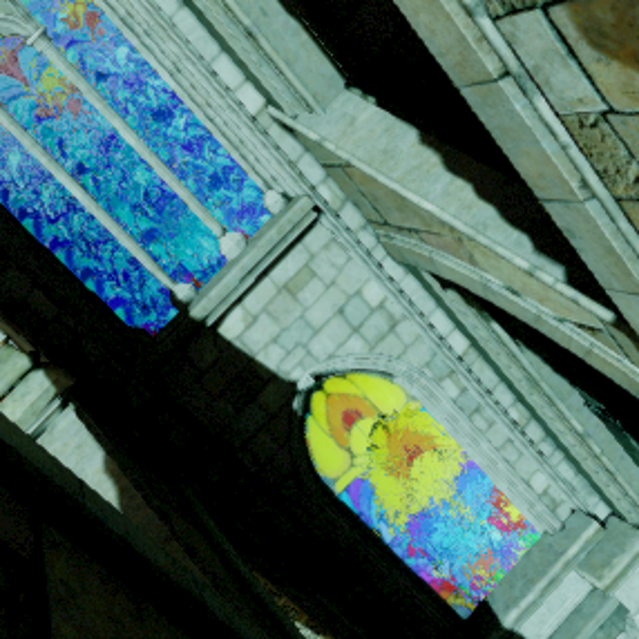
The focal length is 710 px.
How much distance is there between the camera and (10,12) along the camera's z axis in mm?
6602

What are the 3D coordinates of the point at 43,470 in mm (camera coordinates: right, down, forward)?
(-1475, 796, 3627)

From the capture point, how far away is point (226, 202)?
1515 cm

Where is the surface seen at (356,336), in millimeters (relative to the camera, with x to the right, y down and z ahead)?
(362, 177, 8789)

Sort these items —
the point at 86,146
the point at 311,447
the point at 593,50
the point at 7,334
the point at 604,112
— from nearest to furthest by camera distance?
the point at 593,50, the point at 604,112, the point at 7,334, the point at 86,146, the point at 311,447

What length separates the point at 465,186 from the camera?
6655mm

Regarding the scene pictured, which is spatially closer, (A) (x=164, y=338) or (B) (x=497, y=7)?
(B) (x=497, y=7)

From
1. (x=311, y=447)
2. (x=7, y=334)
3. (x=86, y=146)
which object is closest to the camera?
(x=7, y=334)

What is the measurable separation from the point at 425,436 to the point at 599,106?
13.0 meters

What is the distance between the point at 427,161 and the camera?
22.5 feet

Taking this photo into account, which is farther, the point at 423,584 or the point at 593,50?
the point at 423,584

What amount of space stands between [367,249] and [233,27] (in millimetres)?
2869

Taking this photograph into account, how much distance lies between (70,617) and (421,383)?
682cm

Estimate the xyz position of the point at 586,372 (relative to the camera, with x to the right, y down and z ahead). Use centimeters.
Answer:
(300, 58, 909)

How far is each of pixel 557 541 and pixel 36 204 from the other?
324 inches

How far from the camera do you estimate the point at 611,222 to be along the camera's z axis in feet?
15.5

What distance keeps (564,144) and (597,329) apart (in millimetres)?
2426

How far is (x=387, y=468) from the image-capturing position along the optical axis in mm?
16993

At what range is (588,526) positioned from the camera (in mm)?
10543

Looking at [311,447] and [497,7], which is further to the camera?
[311,447]

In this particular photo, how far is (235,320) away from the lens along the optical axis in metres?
8.10

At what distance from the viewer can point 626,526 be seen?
10.7m

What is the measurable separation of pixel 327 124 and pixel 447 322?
3.07 m
